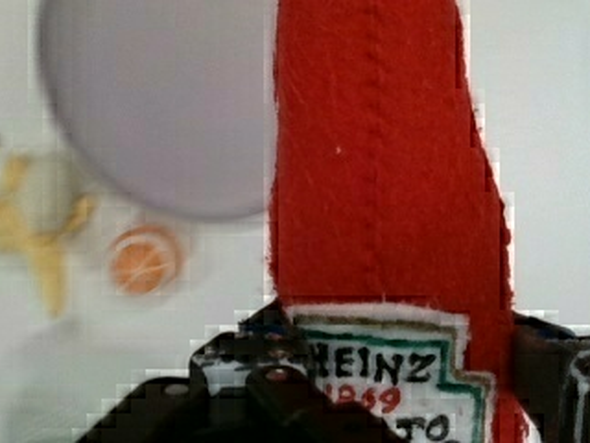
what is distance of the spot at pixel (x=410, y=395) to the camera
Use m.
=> Around 0.130 m.
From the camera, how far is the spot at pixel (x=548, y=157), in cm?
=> Around 45.4 cm.
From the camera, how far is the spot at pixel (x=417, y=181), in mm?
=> Around 135 mm.
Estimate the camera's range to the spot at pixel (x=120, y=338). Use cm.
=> Around 42.5 cm.
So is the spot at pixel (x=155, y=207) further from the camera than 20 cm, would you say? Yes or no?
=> Yes.
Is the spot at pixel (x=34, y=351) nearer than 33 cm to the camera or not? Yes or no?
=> No.
